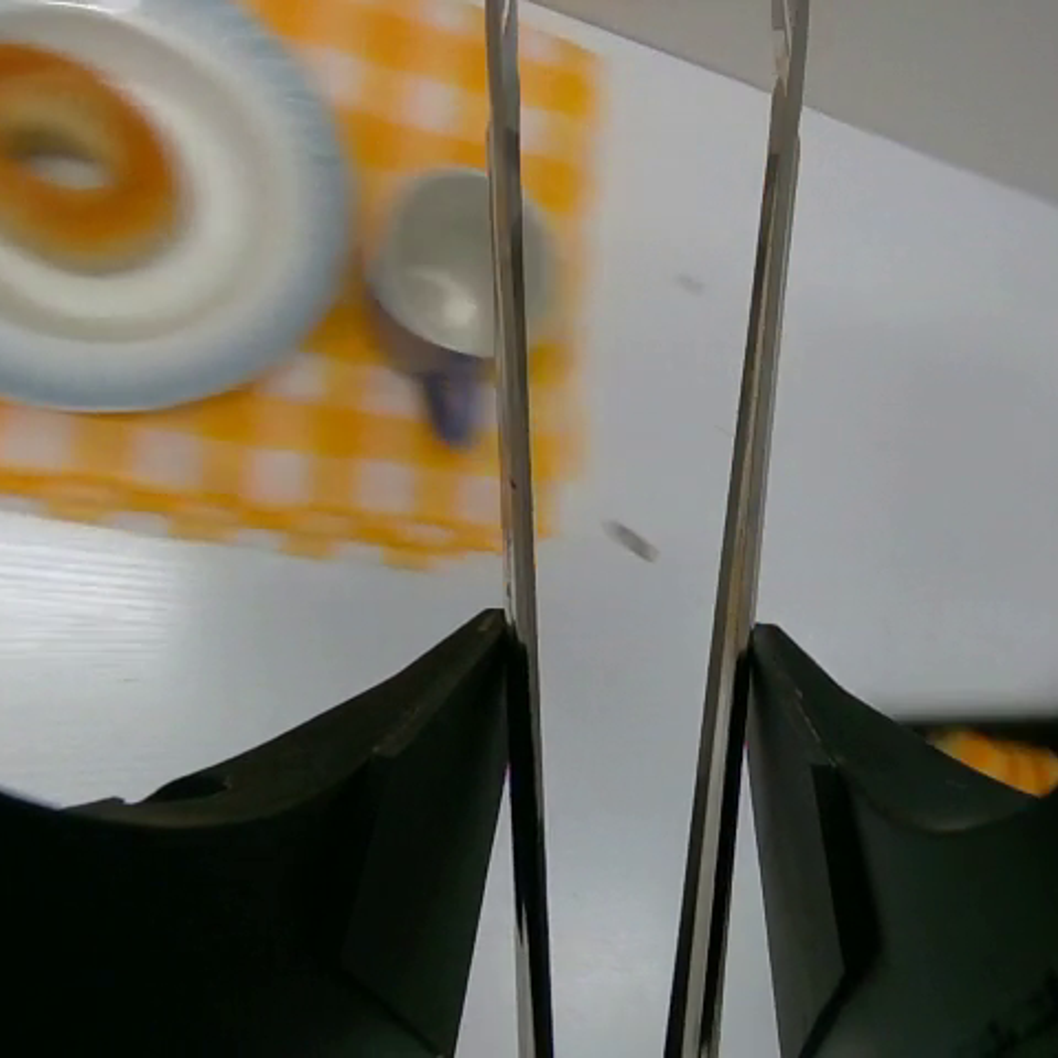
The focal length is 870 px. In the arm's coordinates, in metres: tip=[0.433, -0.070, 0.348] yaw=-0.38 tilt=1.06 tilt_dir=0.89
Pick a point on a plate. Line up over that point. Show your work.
Plate: at (168, 331)
Going straight down, the gripper lands at: (347, 623)
Offset right in the picture ~ -0.085 m
Offset up in the picture ~ 0.127 m
Picture right, in the arm's axes = (cos(yaw), sin(yaw)) = (cos(-0.38), sin(-0.38)) = (0.929, -0.371)
Picture up, in the arm's axes = (-sin(yaw), cos(yaw)) = (0.371, 0.929)
Move = offset right * picture right + offset up * picture up = -0.085 * (0.929, -0.371) + 0.127 * (0.371, 0.929) = (-0.032, 0.150) m
Target = tip + move = (0.433, -0.070) + (-0.032, 0.150) = (0.401, 0.080) m
Length of the move = sqrt((-0.032)**2 + 0.150**2) = 0.153 m
Lined up to begin with (within 0.02 m)? 0.153 >= 0.02, so no
